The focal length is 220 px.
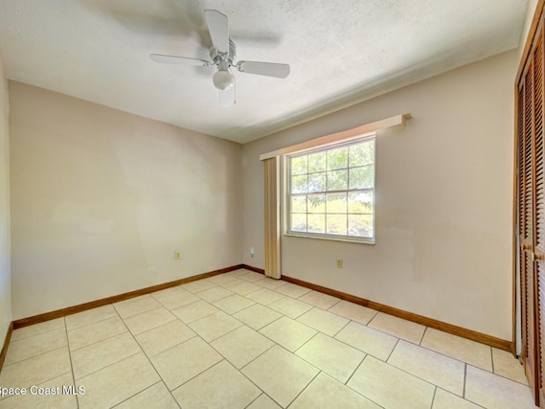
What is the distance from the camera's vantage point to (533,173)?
140 cm

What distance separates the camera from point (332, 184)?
121 inches

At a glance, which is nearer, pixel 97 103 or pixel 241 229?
pixel 97 103

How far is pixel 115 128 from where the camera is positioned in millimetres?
2718

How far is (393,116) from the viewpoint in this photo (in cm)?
245

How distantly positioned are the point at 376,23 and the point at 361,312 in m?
2.62

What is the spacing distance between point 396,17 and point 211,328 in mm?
2903

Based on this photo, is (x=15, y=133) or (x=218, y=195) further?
(x=218, y=195)

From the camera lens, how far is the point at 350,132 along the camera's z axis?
106 inches

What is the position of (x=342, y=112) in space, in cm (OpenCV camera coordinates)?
(87, -116, 287)

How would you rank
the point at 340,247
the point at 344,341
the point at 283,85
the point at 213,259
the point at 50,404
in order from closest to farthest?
the point at 50,404
the point at 344,341
the point at 283,85
the point at 340,247
the point at 213,259

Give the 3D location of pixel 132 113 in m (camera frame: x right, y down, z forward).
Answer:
(-1.87, -1.20, 2.85)

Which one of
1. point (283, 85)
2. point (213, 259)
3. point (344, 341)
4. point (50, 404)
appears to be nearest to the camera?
point (50, 404)

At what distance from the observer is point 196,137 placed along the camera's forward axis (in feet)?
11.8

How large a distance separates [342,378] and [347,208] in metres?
1.84

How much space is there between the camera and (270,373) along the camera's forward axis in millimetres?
1584

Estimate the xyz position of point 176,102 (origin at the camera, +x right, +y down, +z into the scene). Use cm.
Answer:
(-116, -121, 261)

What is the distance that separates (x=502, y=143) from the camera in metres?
1.92

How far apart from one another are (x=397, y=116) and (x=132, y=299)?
12.4ft

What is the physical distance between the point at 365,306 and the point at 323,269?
0.65 m

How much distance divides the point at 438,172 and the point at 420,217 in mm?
456

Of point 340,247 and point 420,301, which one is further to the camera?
point 340,247

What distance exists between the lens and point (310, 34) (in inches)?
64.6
